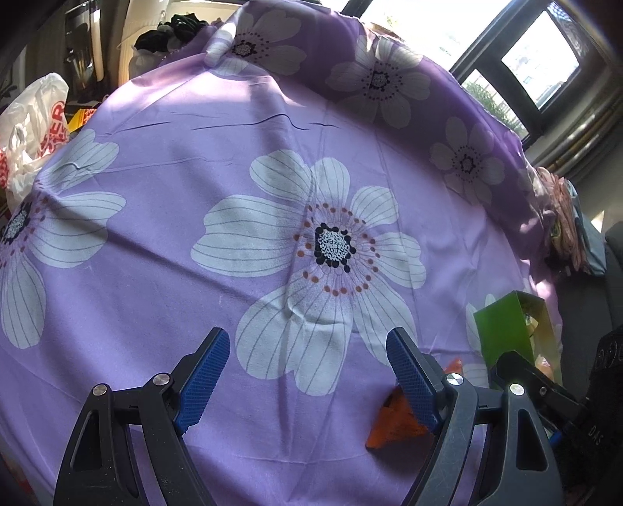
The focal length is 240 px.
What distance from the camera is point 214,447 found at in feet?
0.328

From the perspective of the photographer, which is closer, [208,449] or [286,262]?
[208,449]

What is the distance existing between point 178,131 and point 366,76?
38.8cm

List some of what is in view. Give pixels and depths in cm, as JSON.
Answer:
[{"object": "orange packet", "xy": [393, 422], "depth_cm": 13.4}, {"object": "green box", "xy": [502, 331], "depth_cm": 21.1}]

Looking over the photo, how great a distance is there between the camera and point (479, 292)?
288mm

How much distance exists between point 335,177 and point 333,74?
0.313 meters

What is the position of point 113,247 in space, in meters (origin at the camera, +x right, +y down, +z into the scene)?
(-0.137, -0.013, 0.126)

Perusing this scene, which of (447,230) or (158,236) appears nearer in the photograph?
(158,236)

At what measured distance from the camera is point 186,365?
0.079 meters

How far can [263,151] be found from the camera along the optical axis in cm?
23.1

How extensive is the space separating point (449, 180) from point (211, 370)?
0.553 meters

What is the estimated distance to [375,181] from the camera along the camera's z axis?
29.5 cm

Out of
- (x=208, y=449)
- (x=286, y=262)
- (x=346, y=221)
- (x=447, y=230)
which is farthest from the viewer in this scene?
(x=447, y=230)

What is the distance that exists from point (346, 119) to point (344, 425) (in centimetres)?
43.3

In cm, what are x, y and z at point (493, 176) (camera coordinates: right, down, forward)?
(48.3, -23.4, 46.0)

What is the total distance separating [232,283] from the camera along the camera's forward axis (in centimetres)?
15.8

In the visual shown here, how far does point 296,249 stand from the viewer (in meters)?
0.188

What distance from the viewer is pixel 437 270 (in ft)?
0.855
